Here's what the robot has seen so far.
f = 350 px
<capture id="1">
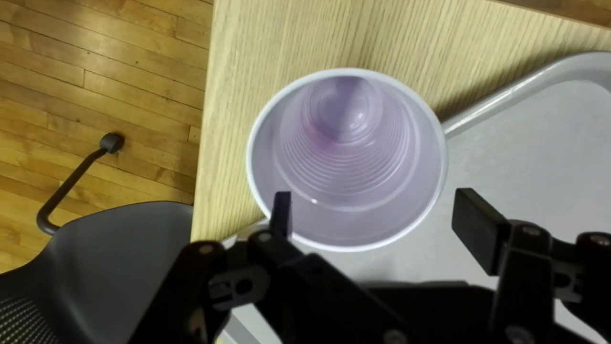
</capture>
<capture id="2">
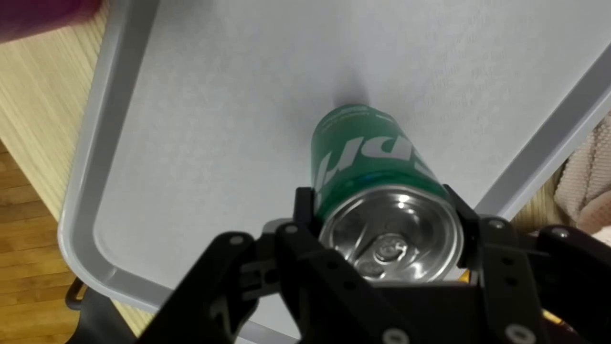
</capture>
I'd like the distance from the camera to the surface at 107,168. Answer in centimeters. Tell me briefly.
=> About 27.0 centimeters from the camera.
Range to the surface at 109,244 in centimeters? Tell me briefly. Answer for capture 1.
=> Roughly 71.8 centimeters.
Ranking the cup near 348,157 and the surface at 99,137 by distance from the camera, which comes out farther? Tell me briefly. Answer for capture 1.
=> The surface at 99,137.
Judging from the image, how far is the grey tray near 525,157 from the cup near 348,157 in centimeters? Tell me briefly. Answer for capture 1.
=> About 13.9 centimeters apart.
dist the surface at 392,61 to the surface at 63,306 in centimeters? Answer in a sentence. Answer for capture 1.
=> I get 88.0 centimeters.
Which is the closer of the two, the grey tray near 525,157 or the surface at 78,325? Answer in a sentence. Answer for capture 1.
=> I'd say the grey tray near 525,157.
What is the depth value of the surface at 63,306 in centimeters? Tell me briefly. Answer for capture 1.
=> Close to 76.8 centimeters.
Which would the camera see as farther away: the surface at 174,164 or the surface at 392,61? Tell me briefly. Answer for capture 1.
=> the surface at 174,164
